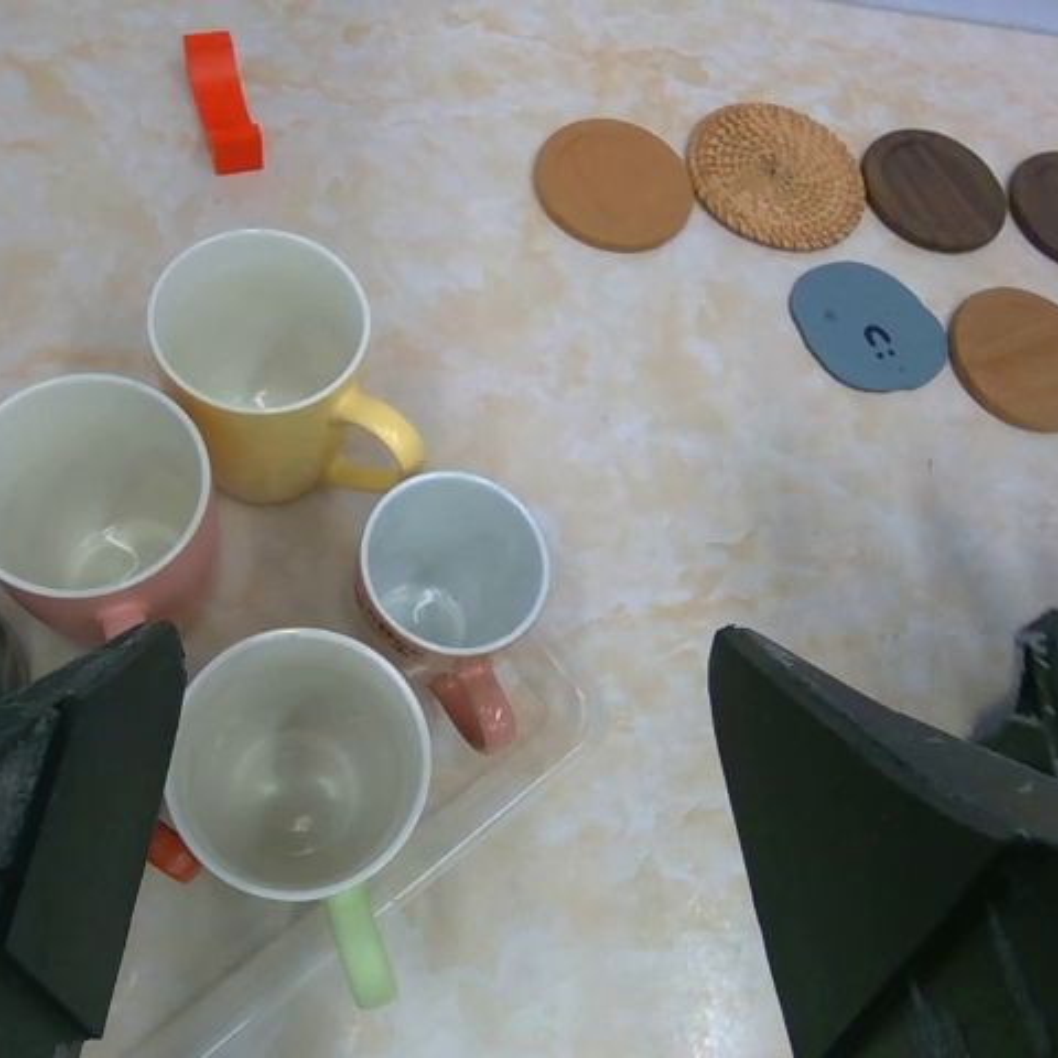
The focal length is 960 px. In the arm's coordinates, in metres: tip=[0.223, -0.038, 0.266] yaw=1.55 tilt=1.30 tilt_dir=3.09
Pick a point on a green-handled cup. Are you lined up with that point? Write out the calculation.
Green-handled cup: at (296, 787)
Spot straight below the gripper: (355, 833)
Error right in the picture ≈ -0.022 m
Error up in the picture ≈ 0.022 m
Picture right, in the arm's axes = (cos(yaw), sin(yaw)) = (cos(1.55), sin(1.55)) = (0.021, 1.000)
Picture up, in the arm's axes = (-sin(yaw), cos(yaw)) = (-1.000, 0.021)
Move = error right · picture right + error up · picture up = -0.022 · (0.021, 1.000) + 0.022 · (-1.000, 0.021) = (-0.022, -0.022) m
New position = tip + move = (0.223, -0.038) + (-0.022, -0.022) = (0.201, -0.060) m
Distance to move = √((-0.022)² + (-0.022)²) = 0.031 m
Lined up (within 0.02 m)? 0.031 ≥ 0.02, so no
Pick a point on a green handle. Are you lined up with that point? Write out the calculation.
Green handle: at (349, 909)
Spot straight below the gripper: (355, 833)
Error right in the picture ≈ -0.004 m
Error up in the picture ≈ -0.029 m
Picture right, in the arm's axes = (cos(yaw), sin(yaw)) = (cos(1.55), sin(1.55)) = (0.021, 1.000)
Picture up, in the arm's axes = (-sin(yaw), cos(yaw)) = (-1.000, 0.021)
Move = error right · picture right + error up · picture up = -0.004 · (0.021, 1.000) + (-0.029) · (-1.000, 0.021) = (0.029, -0.005) m
New position = tip + move = (0.223, -0.038) + (0.029, -0.005) = (0.252, -0.043) m
Distance to move = √(0.029² + (-0.005)²) = 0.029 m
Lined up (within 0.02 m)? 0.029 ≥ 0.02, so no
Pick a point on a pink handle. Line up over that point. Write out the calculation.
Pink handle: at (466, 688)
Spot straight below the gripper: (355, 833)
Error right in the picture ≈ 0.035 m
Error up in the picture ≈ 0.047 m
Picture right, in the arm's axes = (cos(yaw), sin(yaw)) = (cos(1.55), sin(1.55)) = (0.021, 1.000)
Picture up, in the arm's axes = (-sin(yaw), cos(yaw)) = (-1.000, 0.021)
Move = error right · picture right + error up · picture up = 0.035 · (0.021, 1.000) + 0.047 · (-1.000, 0.021) = (-0.046, 0.036) m
New position = tip + move = (0.223, -0.038) + (-0.046, 0.036) = (0.177, -0.002) m
Distance to move = √((-0.046)² + 0.036²) = 0.058 m
Already lined up (within 0.02 m)? 0.058 ≥ 0.02, so no
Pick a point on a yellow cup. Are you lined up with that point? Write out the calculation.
Yellow cup: at (256, 318)
Spot straight below the gripper: (355, 833)
Error right in the picture ≈ -0.052 m
Error up in the picture ≈ 0.201 m
Picture right, in the arm's axes = (cos(yaw), sin(yaw)) = (cos(1.55), sin(1.55)) = (0.021, 1.000)
Picture up, in the arm's axes = (-sin(yaw), cos(yaw)) = (-1.000, 0.021)
Move = error right · picture right + error up · picture up = -0.052 · (0.021, 1.000) + 0.201 · (-1.000, 0.021) = (-0.202, -0.048) m
New position = tip + move = (0.223, -0.038) + (-0.202, -0.048) = (0.021, -0.086) m
Distance to move = √((-0.202)² + (-0.048)²) = 0.208 m
Lined up (within 0.02 m)? 0.208 ≥ 0.02, so no
